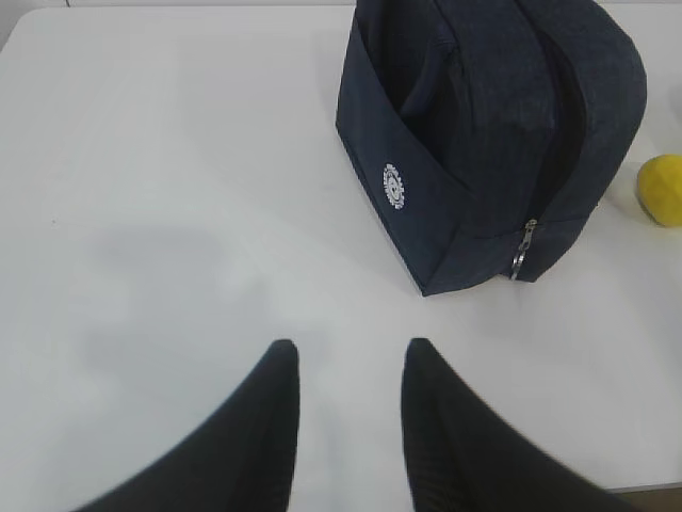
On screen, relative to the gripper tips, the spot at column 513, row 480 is lower.
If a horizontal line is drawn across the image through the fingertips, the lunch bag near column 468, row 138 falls above it.
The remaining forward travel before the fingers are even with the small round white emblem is 10.0 in.
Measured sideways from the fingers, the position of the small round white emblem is 1.2 in to the right.
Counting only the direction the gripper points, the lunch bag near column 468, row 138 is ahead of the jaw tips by 6.6 in.
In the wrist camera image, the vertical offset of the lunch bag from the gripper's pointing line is 1.1 in up.
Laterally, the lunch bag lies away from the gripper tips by 2.4 in to the right.
